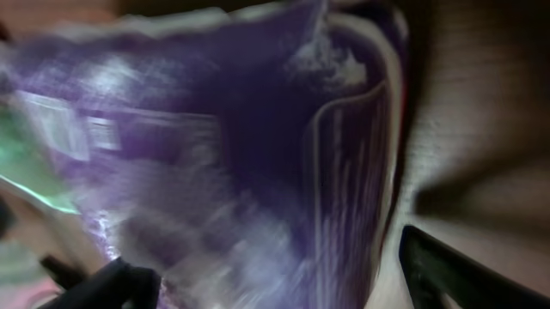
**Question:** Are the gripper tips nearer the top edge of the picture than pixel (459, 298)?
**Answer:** Yes.

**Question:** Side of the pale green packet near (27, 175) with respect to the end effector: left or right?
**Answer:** Left, no doubt.

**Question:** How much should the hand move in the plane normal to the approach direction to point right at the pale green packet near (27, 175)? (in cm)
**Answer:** Shift 20.0 centimeters left and 3.9 centimeters down.

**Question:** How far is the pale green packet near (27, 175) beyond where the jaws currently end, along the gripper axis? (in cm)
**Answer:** About 12.4 centimeters, forward only.

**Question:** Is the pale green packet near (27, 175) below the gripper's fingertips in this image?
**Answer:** No.

